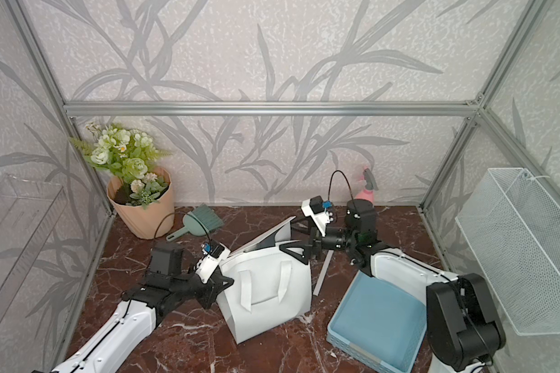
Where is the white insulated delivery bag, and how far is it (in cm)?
(270, 287), 84.7 cm
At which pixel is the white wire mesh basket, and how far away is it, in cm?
(535, 259), 64.8 cm
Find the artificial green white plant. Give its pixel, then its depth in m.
(139, 185), 1.012 m
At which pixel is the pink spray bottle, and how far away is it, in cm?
(367, 195), 108.8 cm
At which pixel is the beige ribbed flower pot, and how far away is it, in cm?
(148, 221), 105.3 cm
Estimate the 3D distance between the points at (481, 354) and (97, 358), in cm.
57.0
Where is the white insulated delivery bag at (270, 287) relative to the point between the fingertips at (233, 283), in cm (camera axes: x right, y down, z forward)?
9.2, 1.5, 2.5
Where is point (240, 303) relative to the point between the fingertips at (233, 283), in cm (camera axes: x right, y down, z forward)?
1.9, 4.6, -1.9
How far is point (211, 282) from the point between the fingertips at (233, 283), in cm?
9.7
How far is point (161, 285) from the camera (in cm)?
65.7
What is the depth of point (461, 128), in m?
1.025
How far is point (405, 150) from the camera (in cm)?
110.6
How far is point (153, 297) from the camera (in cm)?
60.5
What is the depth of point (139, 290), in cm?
62.2
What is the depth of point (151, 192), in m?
1.003
